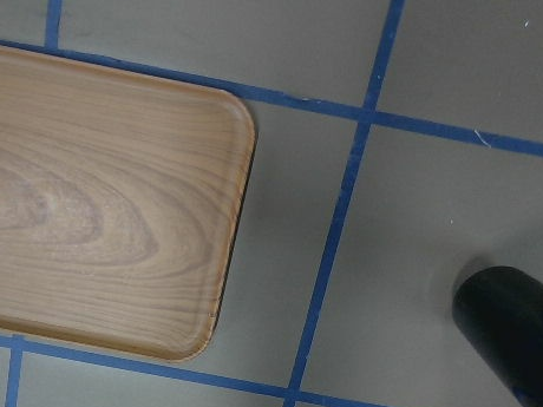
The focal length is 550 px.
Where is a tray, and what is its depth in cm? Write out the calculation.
Location: (38, 194)
Endpoints: (5, 328), (59, 58)
Span in the image = sqrt((59 - 5)**2 + (328 - 58)**2) = 275 px
Real span ~ 22.6 cm
Distance = focal length * real span / span in the image = 550 * 22.6 / 275 = 45.2 cm
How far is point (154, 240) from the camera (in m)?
0.447
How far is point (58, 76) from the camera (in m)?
0.414
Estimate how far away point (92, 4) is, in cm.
40.1
